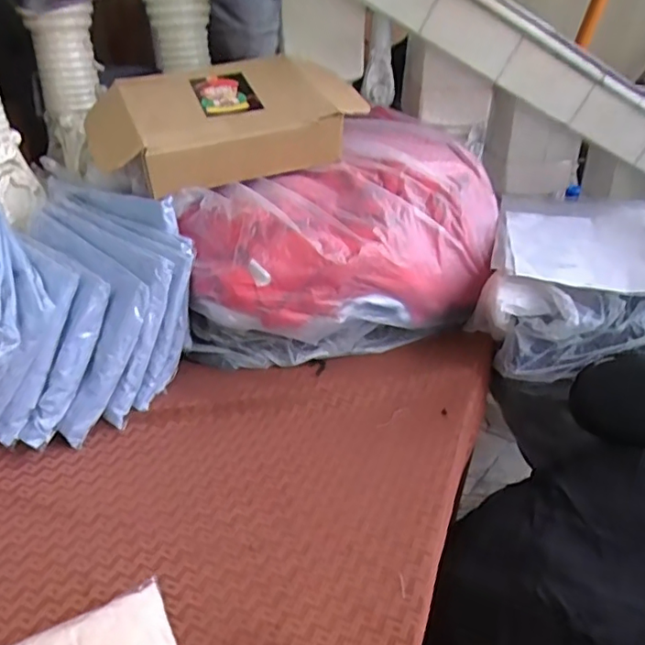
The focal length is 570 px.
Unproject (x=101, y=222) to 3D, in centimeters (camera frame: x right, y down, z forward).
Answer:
(-28.5, -12.9, 73.6)

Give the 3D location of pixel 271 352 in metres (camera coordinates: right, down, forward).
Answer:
(-0.069, 0.041, 0.781)

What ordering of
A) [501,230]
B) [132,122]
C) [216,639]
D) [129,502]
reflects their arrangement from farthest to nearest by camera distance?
[501,230], [132,122], [129,502], [216,639]

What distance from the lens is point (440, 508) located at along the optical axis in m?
0.601

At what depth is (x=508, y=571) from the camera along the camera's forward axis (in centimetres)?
57.6

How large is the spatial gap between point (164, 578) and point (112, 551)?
64 millimetres

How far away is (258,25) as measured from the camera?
124.8 centimetres

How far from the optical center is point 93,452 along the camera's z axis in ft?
2.214

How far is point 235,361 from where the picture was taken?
2.561ft

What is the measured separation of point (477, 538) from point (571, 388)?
24.5 cm

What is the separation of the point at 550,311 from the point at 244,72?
1.816ft

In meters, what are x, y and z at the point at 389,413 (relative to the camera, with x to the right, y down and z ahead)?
(0.087, 0.117, 0.736)

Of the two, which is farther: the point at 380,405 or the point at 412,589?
the point at 380,405

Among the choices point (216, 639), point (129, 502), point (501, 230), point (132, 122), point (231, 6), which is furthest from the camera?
point (231, 6)

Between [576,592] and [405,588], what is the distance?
16.2cm

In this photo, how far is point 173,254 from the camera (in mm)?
676

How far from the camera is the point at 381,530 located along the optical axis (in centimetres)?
57.6

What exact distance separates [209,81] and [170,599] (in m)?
0.667

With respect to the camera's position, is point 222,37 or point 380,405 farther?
point 222,37

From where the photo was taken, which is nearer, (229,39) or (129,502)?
(129,502)

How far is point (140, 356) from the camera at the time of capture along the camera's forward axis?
684 mm

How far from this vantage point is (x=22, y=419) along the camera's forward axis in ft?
2.123

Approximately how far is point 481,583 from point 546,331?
1.081 feet
